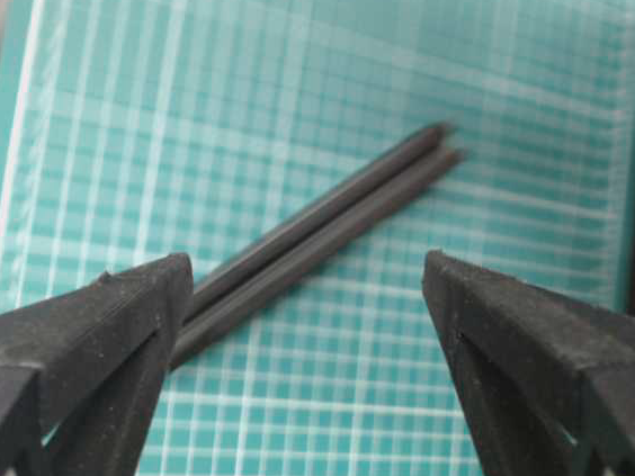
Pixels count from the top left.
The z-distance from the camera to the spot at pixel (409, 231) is 30.0 cm.
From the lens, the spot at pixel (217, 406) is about 27.3 cm away.
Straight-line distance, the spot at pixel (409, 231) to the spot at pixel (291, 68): 8.1 cm.
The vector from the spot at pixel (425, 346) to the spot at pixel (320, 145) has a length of 9.4 cm.
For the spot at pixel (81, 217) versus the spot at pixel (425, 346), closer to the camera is the spot at pixel (81, 217).
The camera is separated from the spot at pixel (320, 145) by 28.4 cm.
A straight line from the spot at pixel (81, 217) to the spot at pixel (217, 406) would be 8.6 cm long.
